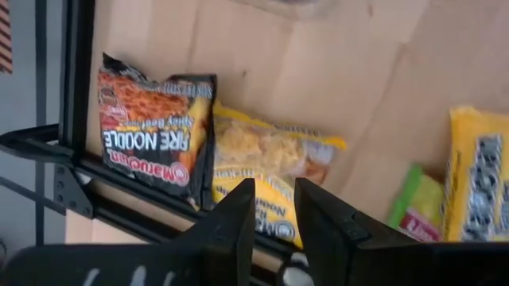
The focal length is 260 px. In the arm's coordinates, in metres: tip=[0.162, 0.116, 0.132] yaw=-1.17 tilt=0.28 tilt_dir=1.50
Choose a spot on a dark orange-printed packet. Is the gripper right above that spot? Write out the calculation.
Dark orange-printed packet: at (154, 114)
Going straight down, the gripper lands at: (302, 140)
Offset right in the picture ≈ -0.134 m
Offset up in the picture ≈ 0.020 m
Picture right, in the arm's axes = (cos(yaw), sin(yaw)) = (cos(-1.17), sin(-1.17)) = (0.390, -0.921)
Picture up, in the arm's axes = (-sin(yaw), cos(yaw)) = (0.921, 0.390)
Move = offset right * picture right + offset up * picture up = -0.134 * (0.390, -0.921) + 0.020 * (0.921, 0.390) = (-0.034, 0.131) m
Goal = tip + move = (0.162, 0.116) + (-0.034, 0.131) = (0.128, 0.247) m
Length of the move = sqrt((-0.034)^2 + 0.131^2) = 0.135 m
Lined up (within 0.02 m)? 0.135 >= 0.02, so no
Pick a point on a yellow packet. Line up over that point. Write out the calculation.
Yellow packet: at (269, 152)
Going straight down, the gripper lands at: (302, 140)
Offset right in the picture ≈ -0.028 m
Offset up in the picture ≈ -0.011 m
Picture right, in the arm's axes = (cos(yaw), sin(yaw)) = (cos(-1.17), sin(-1.17)) = (0.390, -0.921)
Picture up, in the arm's axes = (-sin(yaw), cos(yaw)) = (0.921, 0.390)
Move = offset right * picture right + offset up * picture up = -0.028 * (0.390, -0.921) + (-0.011) * (0.921, 0.390) = (-0.021, 0.021) m
Goal = tip + move = (0.162, 0.116) + (-0.021, 0.021) = (0.141, 0.137) m
Length of the move = sqrt((-0.021)^2 + 0.021^2) = 0.030 m
Lined up before the move (within 0.02 m)? 0.030 >= 0.02, so no
